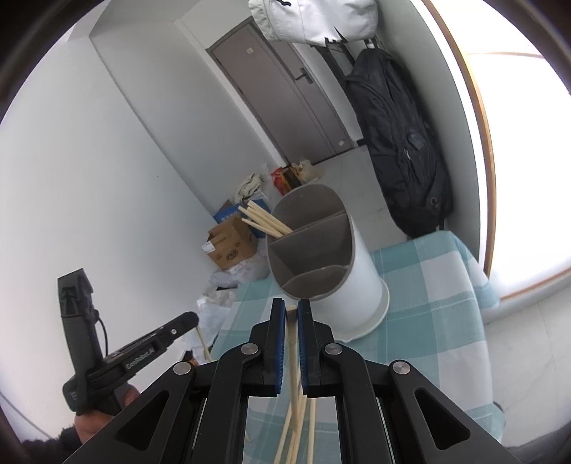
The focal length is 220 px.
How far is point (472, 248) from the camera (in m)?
0.343
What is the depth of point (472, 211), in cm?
29.3
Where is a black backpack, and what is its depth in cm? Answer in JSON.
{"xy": [409, 166], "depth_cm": 37.3}
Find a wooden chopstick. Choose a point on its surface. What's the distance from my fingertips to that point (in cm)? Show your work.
Where the fingertips would meet: pixel (294, 308), depth: about 12.9 cm
Wooden chopstick: pixel (272, 232), depth: about 27.2 cm
Forward = object depth - fingertip depth = 27.2 - 12.9 = 14.3 cm
Right of the fingertips: about -2.6 cm
Down from the fingertips: about -5.4 cm
Straight-line distance = sqrt(forward^2 + right^2 + down^2) = sqrt(14.3^2 + (-2.6)^2 + (-5.4)^2) = 15.5 cm
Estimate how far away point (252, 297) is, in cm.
45.4
